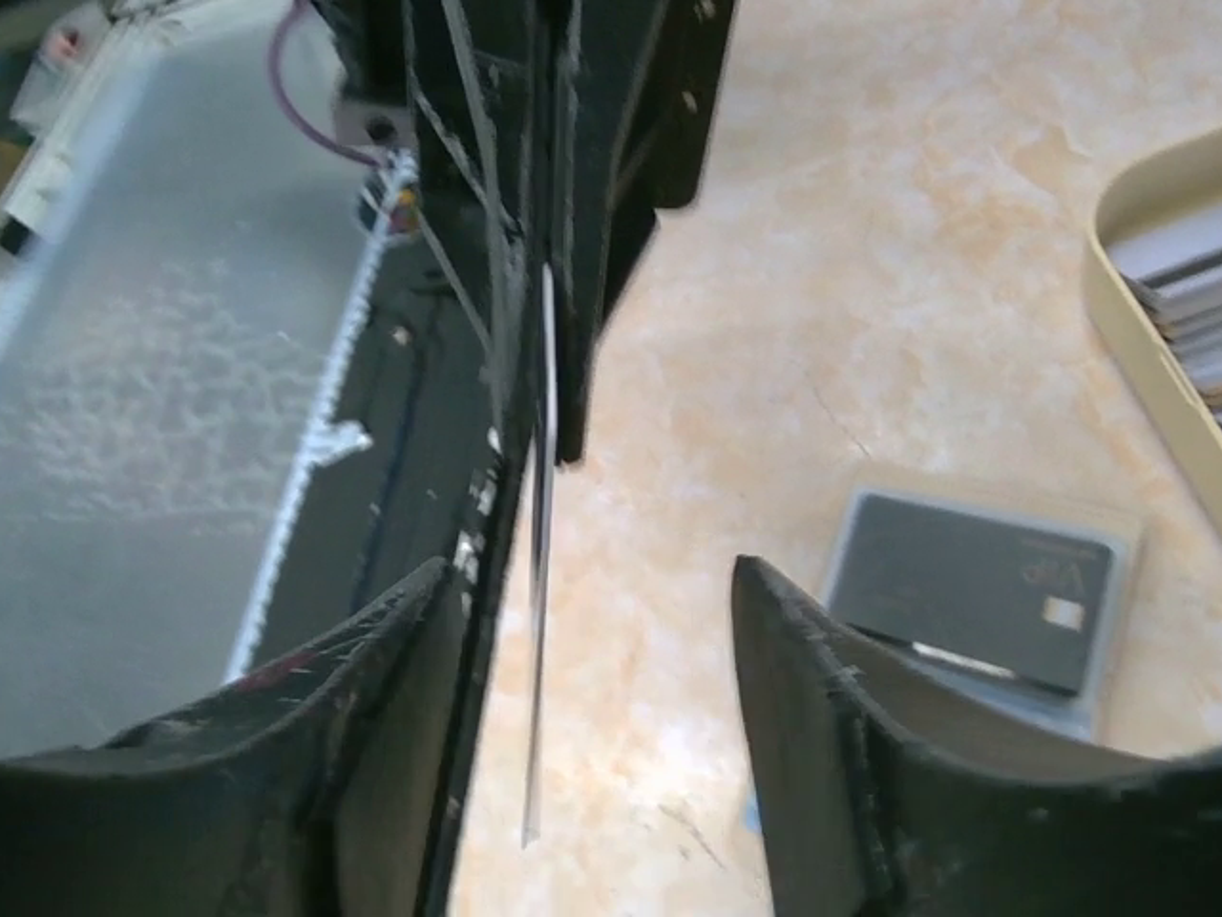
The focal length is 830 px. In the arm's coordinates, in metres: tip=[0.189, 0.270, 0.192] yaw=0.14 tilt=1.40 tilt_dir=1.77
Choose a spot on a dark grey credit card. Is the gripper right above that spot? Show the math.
Dark grey credit card: at (978, 587)
Where the gripper would land: (766, 756)
Error right in the picture ~ 0.082 m
Error up in the picture ~ 0.050 m
Picture right, in the arm's axes = (cos(yaw), sin(yaw)) = (cos(0.14), sin(0.14)) = (0.990, 0.140)
Picture up, in the arm's axes = (-sin(yaw), cos(yaw)) = (-0.140, 0.990)
Move = error right * picture right + error up * picture up = 0.082 * (0.990, 0.140) + 0.050 * (-0.140, 0.990) = (0.074, 0.061) m
Goal = tip + move = (0.189, 0.270) + (0.074, 0.061) = (0.263, 0.331) m
Length of the move = sqrt(0.074**2 + 0.061**2) = 0.096 m
Lined up (within 0.02 m)? 0.096 >= 0.02, so no
